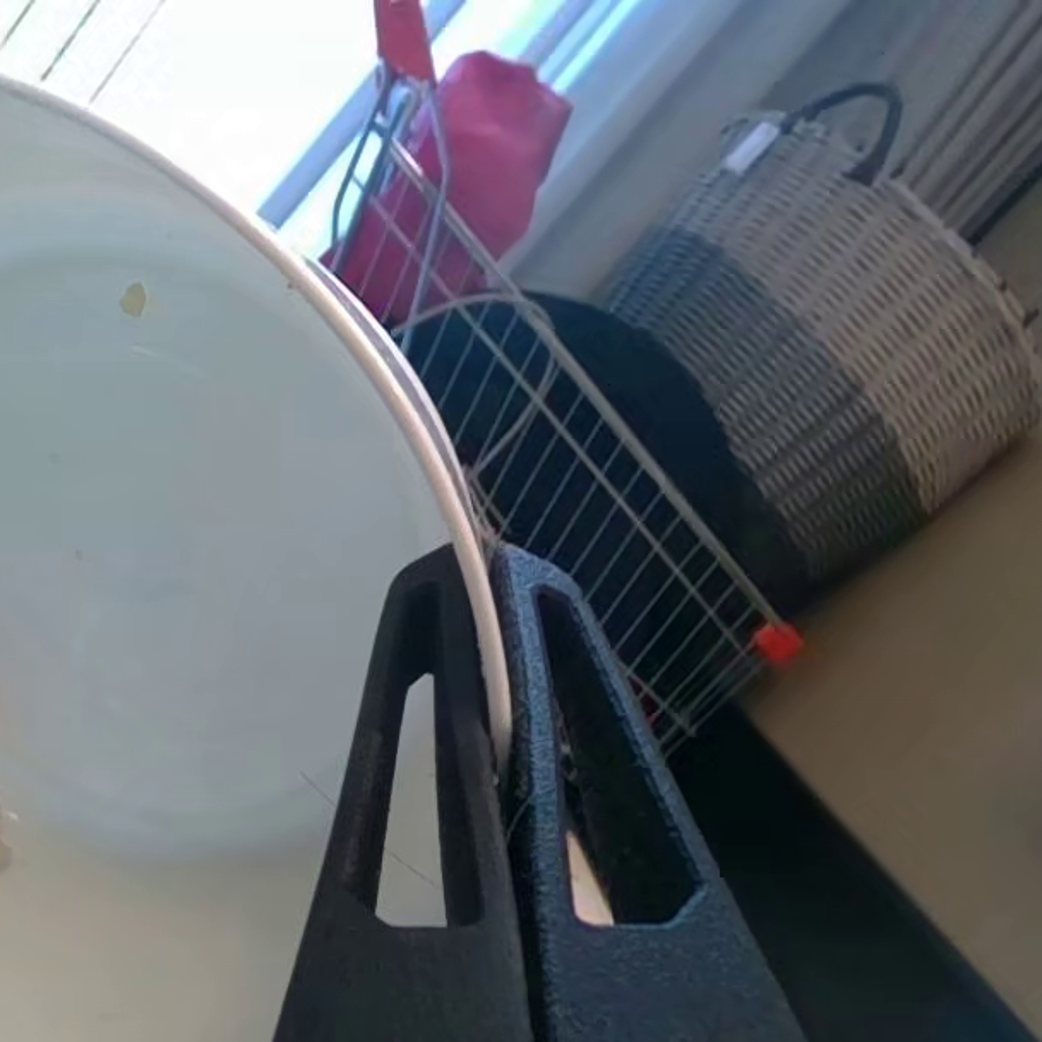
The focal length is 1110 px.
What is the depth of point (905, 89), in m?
1.272
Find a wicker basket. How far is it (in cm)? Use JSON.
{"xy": [837, 319], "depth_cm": 96.2}
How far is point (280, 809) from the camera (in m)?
0.194
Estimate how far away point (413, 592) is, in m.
0.129
